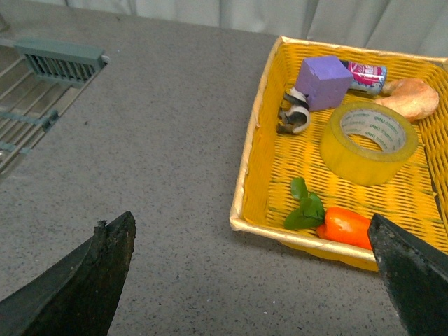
the tape at column 369, row 142 L-R distance from jaws (inches; use signs: + is right) ... +8
axial distance tip to the tape at column 369, row 142 (inches) ... 12
